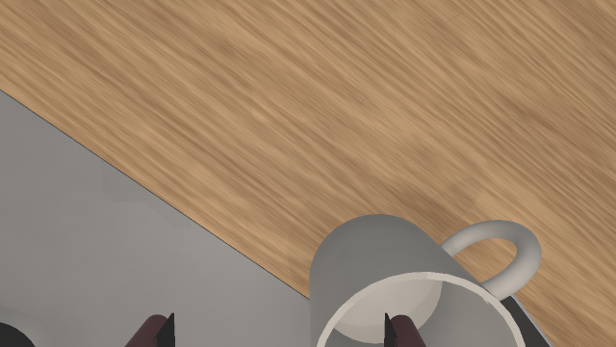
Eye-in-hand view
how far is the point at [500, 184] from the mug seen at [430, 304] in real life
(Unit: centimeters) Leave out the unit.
9

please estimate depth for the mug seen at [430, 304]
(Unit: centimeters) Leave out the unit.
26

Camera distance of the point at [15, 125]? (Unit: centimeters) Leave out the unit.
25

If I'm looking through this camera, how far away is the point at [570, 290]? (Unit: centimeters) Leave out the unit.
27

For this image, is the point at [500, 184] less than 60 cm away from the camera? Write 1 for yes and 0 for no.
1

